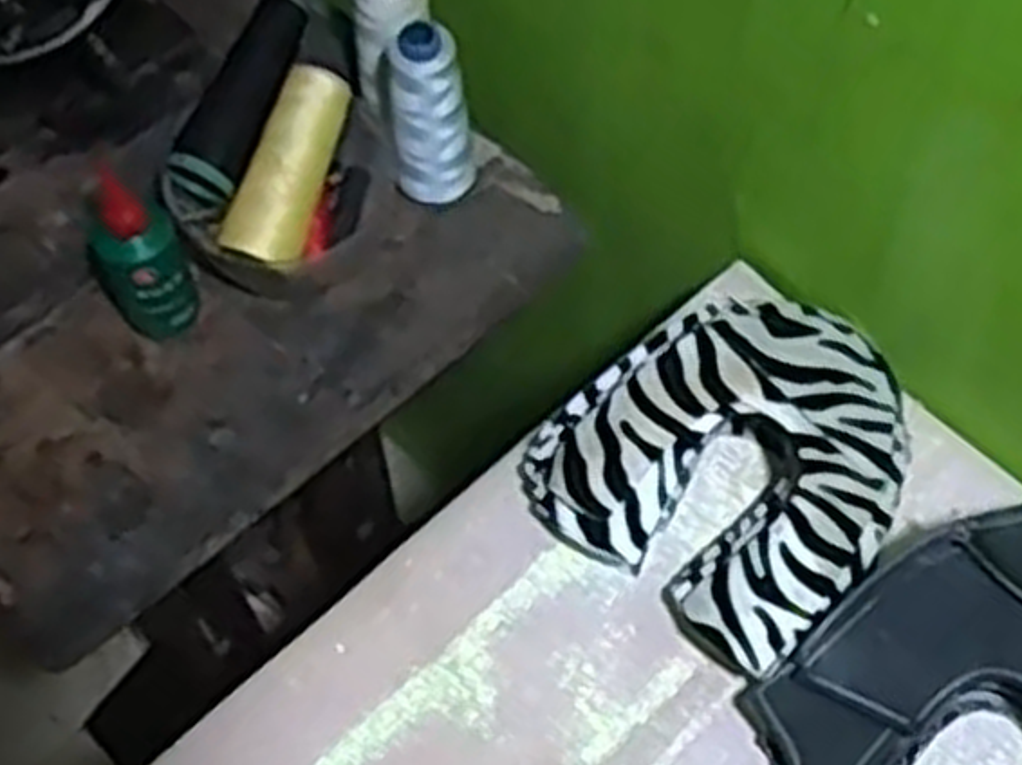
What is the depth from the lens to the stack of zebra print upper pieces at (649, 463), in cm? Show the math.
Opposite edges: (851, 325), (613, 569)
Physical span across the line of sight ≈ 17.0 cm
Span in pixels = √((851 - 613)² + (569 - 325)²) = 341 px
Focal length ≈ 1420 px
Depth = focal length × physical span / span in pixels = 1420 × 17.0 / 341 = 70.8 cm
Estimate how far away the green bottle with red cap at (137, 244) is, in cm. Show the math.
Opposite edges: (98, 174), (193, 326)
Physical span across the line of sight ≈ 9.4 cm
Span in pixels = √((193 - 98)² + (326 - 174)²) = 179 px
Depth = focal length × physical span / span in pixels = 1420 × 9.4 / 179 = 74.6 cm
